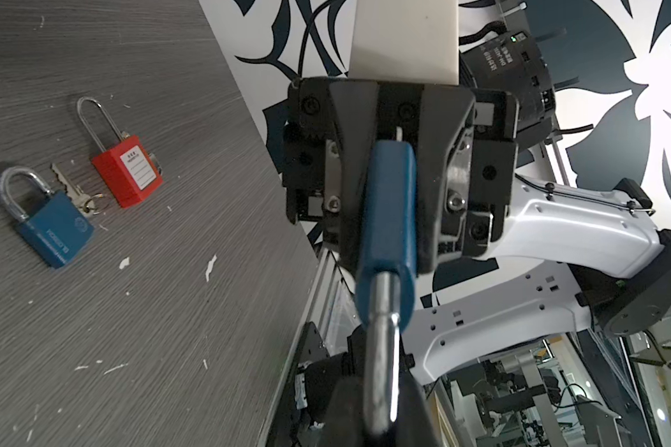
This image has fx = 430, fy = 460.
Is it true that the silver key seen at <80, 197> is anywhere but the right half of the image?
yes

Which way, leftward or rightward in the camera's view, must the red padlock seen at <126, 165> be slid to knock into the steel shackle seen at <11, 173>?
leftward

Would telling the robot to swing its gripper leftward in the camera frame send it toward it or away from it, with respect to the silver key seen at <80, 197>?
toward it

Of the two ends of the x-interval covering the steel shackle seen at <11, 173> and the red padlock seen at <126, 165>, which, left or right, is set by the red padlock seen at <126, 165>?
right

